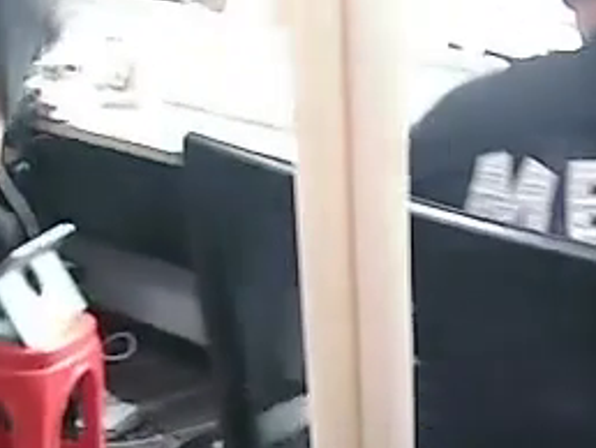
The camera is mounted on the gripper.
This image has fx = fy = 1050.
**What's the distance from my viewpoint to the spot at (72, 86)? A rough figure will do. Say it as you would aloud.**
Seven feet.

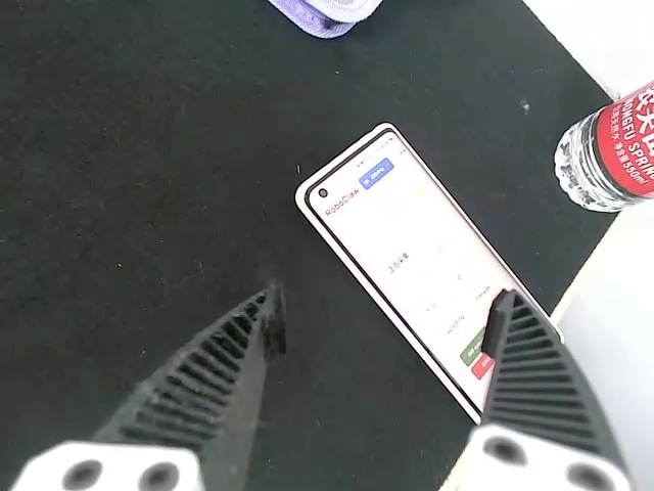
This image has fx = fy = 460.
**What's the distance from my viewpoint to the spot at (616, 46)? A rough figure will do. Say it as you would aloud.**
One foot.

